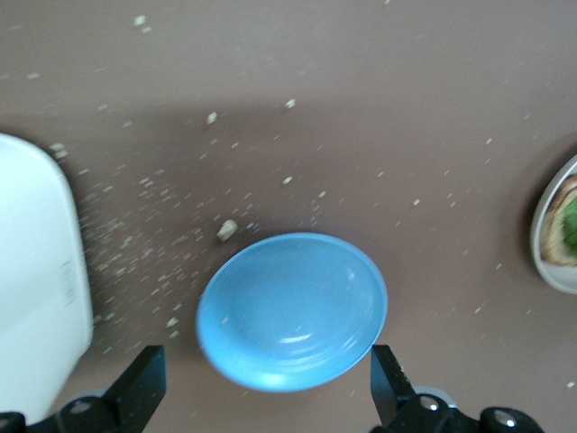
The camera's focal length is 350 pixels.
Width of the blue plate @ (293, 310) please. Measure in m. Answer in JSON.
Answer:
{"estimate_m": 0.200}
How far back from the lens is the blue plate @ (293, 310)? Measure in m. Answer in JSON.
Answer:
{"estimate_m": 0.384}
